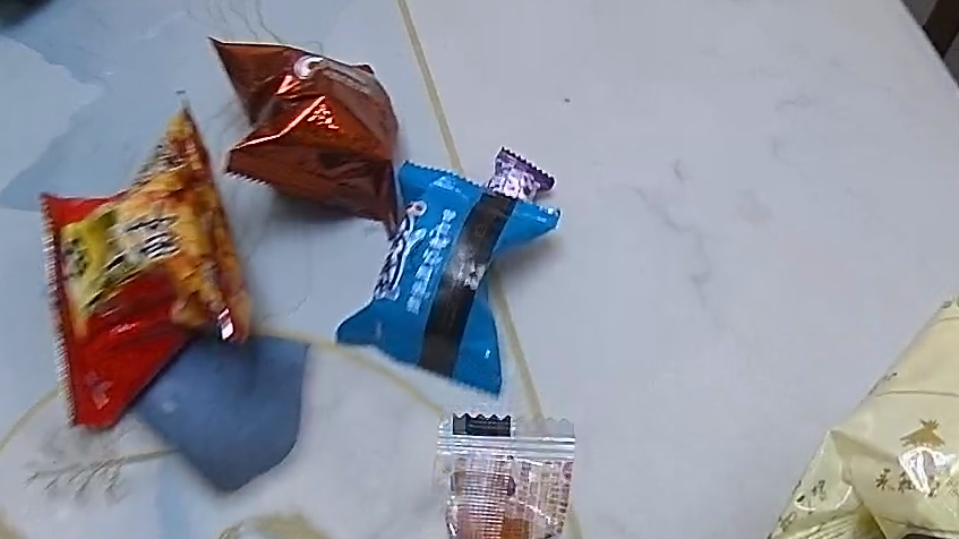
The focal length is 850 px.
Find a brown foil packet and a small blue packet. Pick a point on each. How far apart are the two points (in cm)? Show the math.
Brown foil packet: at (320, 142), depth ≈ 33.3 cm
Small blue packet: at (428, 316), depth ≈ 32.7 cm
Difference in the image plane ≈ 8.5 cm
Depth difference = 33.3 - 32.7 = 0.6 cm
Total distance = sqrt(difference in the image plane^2 + depth difference^2) = sqrt(8.5^2 + 0.6^2) = 8.5 cm
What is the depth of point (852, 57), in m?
0.44
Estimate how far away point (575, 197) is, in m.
0.39
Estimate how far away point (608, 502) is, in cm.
33.0
